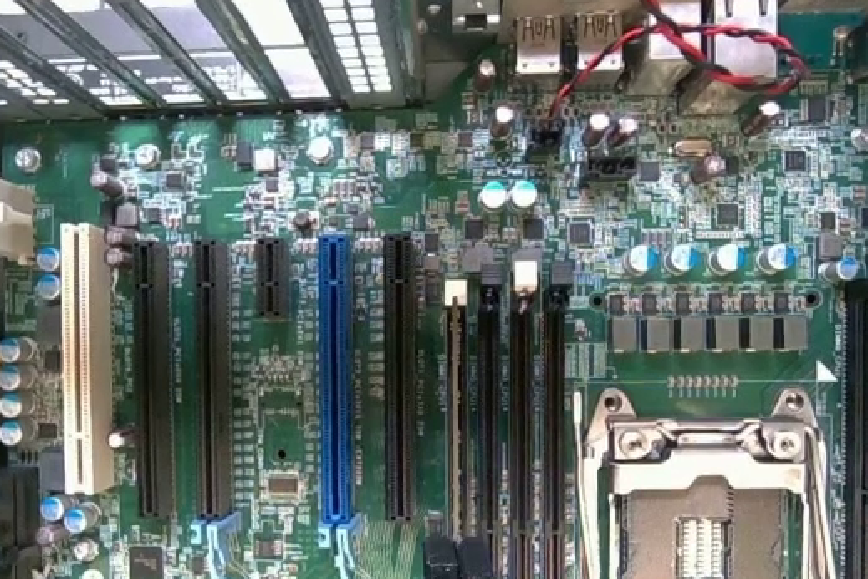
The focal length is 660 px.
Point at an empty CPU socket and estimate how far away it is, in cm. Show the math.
Pixel: (704, 539)
Edges: (582, 511), (799, 513)
Size in pixels = sqrt((799 - 582)^2 + (513 - 511)^2) = 217 px
True size: about 6.8 cm
Distance = focal length * true size / size in pixels = 660 * 6.8 / 217 = 20.7 cm
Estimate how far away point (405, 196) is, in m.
0.213
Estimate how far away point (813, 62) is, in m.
0.201
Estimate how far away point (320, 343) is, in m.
0.207
